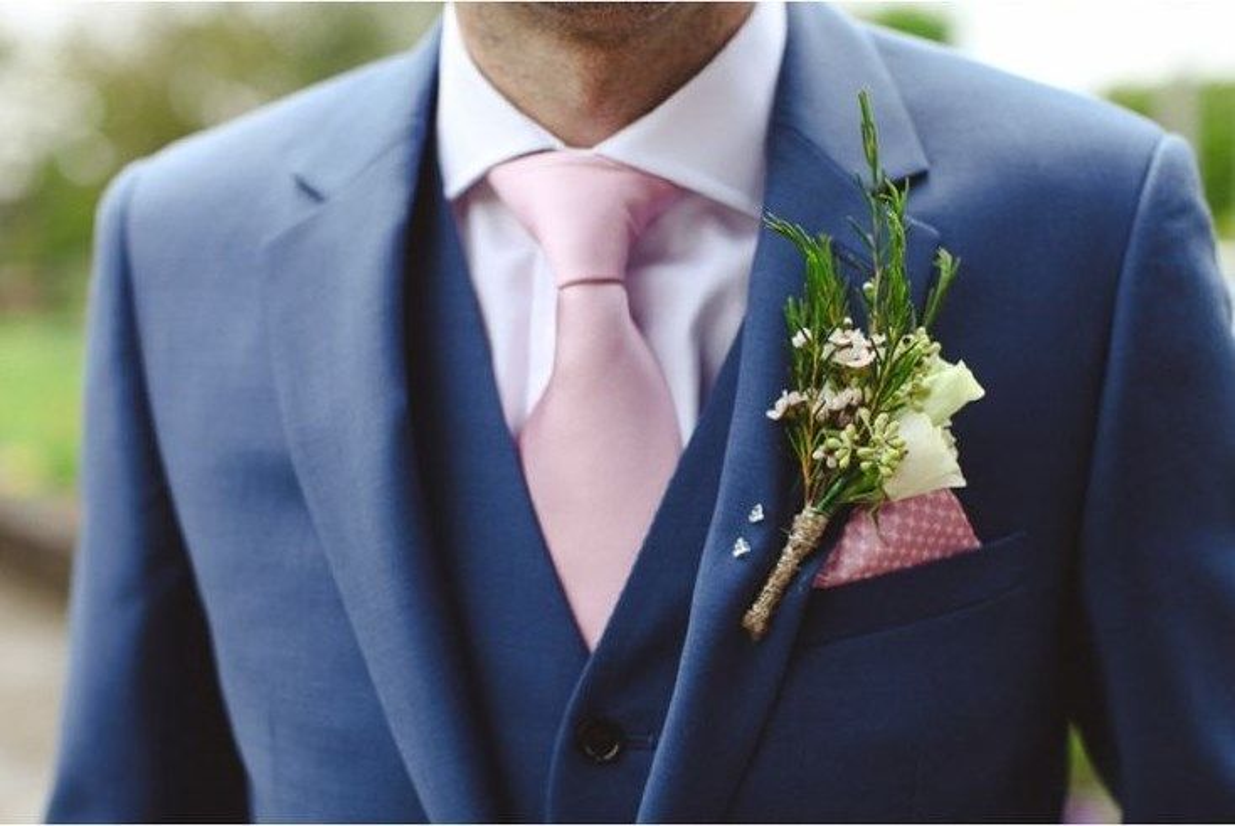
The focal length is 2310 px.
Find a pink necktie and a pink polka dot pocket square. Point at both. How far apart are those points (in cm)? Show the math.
Pink necktie: at (593, 375), depth: about 96.8 cm
Pink polka dot pocket square: at (899, 539), depth: about 94.4 cm
Gap across the image: about 14.2 cm
Depth gap = 96.8 - 94.4 = 2.4 cm
Total distance = sqrt(gap across the image^2 + depth gap^2) = sqrt(14.2^2 + 2.4^2) = 14.4 cm
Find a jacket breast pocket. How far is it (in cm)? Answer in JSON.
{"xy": [916, 593], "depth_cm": 95.5}
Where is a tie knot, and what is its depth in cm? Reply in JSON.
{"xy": [581, 209], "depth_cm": 97.9}
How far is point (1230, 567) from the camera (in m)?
0.985
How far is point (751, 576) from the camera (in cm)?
92.8
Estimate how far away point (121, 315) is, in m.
1.087
